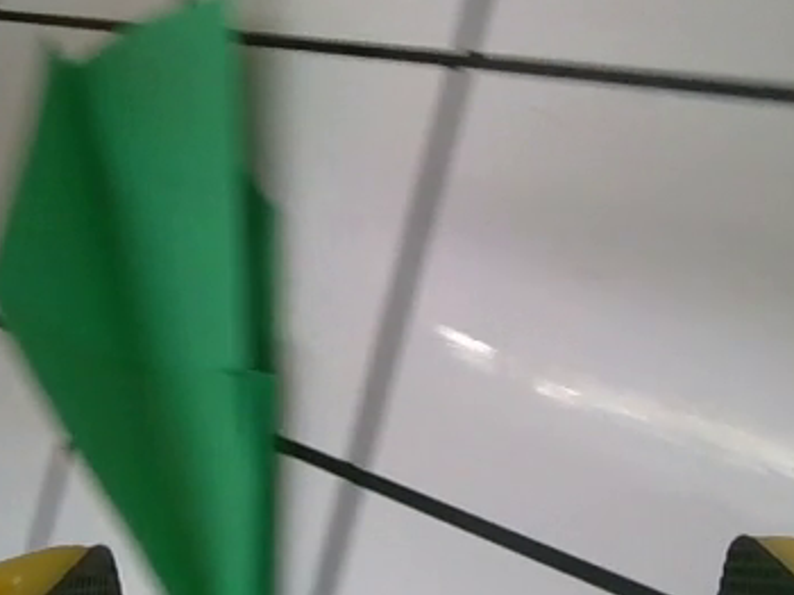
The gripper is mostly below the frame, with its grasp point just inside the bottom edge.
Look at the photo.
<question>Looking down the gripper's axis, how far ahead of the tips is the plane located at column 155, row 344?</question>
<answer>The approach depth from the fingertips to the plane located at column 155, row 344 is about 131 mm.</answer>
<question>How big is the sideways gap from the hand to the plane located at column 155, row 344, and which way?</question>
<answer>Lining my fingers up with the plane located at column 155, row 344 takes a sideways move of 67 mm to the left.</answer>
